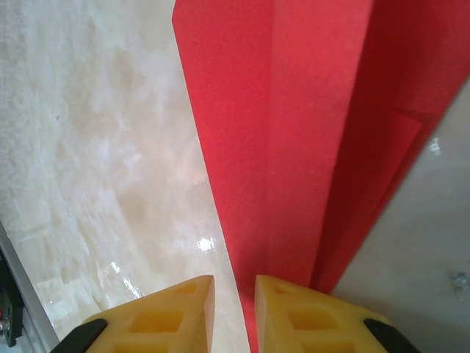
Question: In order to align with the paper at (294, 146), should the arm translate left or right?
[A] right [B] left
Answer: [A] right

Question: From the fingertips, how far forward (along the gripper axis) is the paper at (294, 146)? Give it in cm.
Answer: 0.8 cm

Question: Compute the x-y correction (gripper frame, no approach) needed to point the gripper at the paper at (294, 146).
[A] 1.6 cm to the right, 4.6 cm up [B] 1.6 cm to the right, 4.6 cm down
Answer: [A] 1.6 cm to the right, 4.6 cm up

